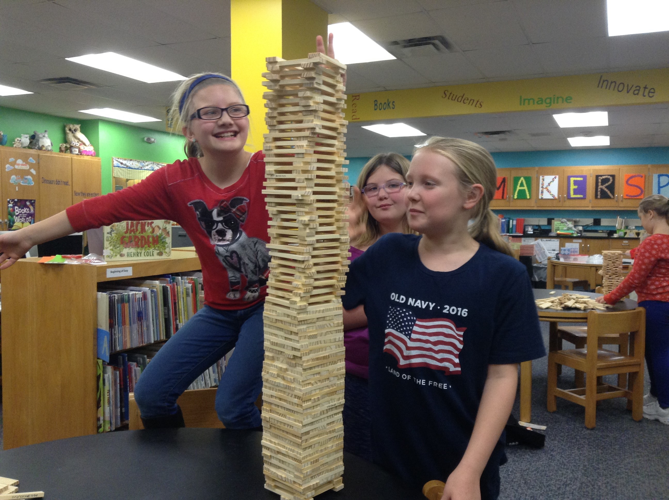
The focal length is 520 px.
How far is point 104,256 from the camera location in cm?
287

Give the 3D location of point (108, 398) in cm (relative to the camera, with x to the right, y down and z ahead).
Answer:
(-120, 79, 275)

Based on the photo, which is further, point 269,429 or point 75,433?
point 75,433

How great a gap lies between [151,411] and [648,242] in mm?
3559

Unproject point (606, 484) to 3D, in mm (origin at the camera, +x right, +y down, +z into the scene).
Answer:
(1493, 1289, 2836)

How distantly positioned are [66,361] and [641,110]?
868 cm

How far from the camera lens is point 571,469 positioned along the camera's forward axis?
3.02 metres

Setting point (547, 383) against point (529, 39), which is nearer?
point (547, 383)

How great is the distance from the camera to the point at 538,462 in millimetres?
3121

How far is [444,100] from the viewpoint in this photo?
7473 millimetres

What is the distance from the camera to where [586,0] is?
4379mm

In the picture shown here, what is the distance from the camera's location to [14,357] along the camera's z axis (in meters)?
2.84

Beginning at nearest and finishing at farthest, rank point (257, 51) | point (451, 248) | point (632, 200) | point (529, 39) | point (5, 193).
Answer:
point (451, 248), point (257, 51), point (529, 39), point (5, 193), point (632, 200)

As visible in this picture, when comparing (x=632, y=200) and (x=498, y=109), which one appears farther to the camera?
(x=632, y=200)

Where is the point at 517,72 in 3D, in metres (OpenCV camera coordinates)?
(2.36, -2.28, 6.64)

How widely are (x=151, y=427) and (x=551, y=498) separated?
2.13 m

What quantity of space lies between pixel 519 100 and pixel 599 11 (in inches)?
97.5

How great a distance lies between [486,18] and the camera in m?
4.82

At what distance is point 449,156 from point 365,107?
22.7 ft

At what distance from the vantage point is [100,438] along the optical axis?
1.33 meters

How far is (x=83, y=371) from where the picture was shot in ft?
8.75

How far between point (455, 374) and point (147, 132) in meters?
11.6

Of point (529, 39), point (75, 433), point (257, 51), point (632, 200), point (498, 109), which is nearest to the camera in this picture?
point (75, 433)
